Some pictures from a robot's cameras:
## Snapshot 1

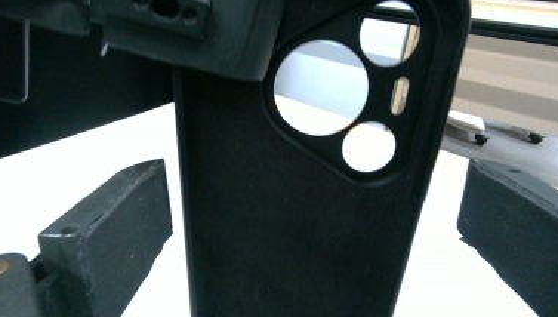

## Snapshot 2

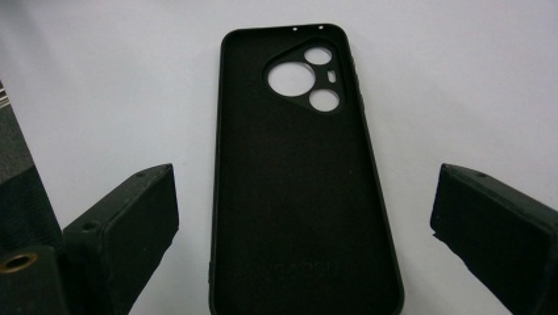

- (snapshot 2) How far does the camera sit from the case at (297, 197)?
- 14.1 centimeters
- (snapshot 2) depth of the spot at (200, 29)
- 19.8 centimeters
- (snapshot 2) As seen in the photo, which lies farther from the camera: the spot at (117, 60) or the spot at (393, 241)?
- the spot at (117, 60)
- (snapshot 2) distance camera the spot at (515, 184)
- 14.2 centimeters
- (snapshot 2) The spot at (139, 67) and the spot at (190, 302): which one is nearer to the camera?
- the spot at (190, 302)
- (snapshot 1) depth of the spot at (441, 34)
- 6.9 centimeters
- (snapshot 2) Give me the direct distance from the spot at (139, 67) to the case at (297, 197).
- 13.3 centimeters
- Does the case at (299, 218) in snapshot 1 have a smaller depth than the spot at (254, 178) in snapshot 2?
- yes
